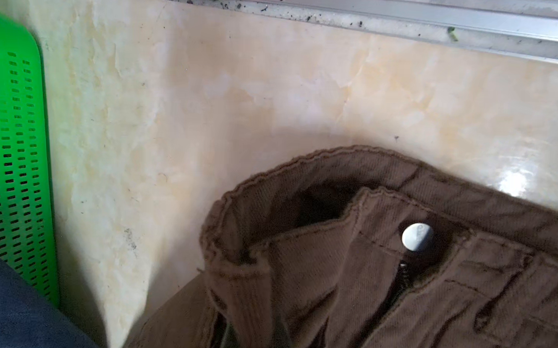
Query: How far into the scene is the surface at column 434, row 291, counting from the camera (cm)? A rough figure will do. Reply in plain English.
Result: From the lens, the surface at column 434, row 291 is about 15 centimetres away.
Query: what's the real distance the surface at column 434, row 291 to the surface at column 92, row 39
(in cm) A rough figure will do. Reply in plain English.
Result: Between the surface at column 434, row 291 and the surface at column 92, row 39, the distance is 32 centimetres.
Query: The surface at column 193, row 268 and the surface at column 339, row 91: which is further from the camera? Reply in plain English.
Result: Depth comparison of the surface at column 193, row 268 and the surface at column 339, row 91: the farther is the surface at column 193, row 268.
Query: How far does the surface at column 168, row 32 sit from the surface at column 512, row 190 (cm)? A rough figure will do. Reply in plain English.
Result: A straight line from the surface at column 512, row 190 to the surface at column 168, row 32 would be 25 centimetres long.
Query: between the surface at column 168, row 32 and the surface at column 36, row 25 which is further from camera
Reply in plain English.
Result: For the surface at column 168, row 32 versus the surface at column 36, row 25, the deeper object is the surface at column 36, row 25.
Query: Distance of the surface at column 512, row 190 from the lens (cm)? A rough figure will do. Reply in plain English.
Result: The distance from the camera to the surface at column 512, row 190 is 15 centimetres.
